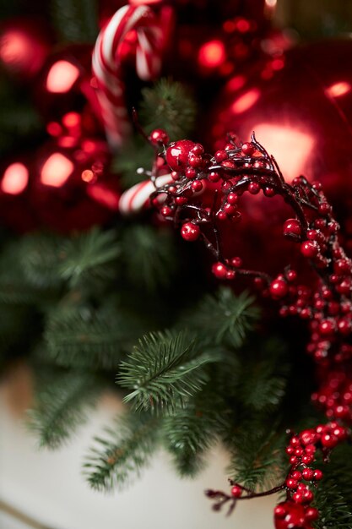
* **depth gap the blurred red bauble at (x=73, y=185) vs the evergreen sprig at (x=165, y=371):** 4.1in
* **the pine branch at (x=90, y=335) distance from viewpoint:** 25.1in
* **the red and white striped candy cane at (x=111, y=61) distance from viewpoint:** 23.9in
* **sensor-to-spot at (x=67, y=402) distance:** 25.4in
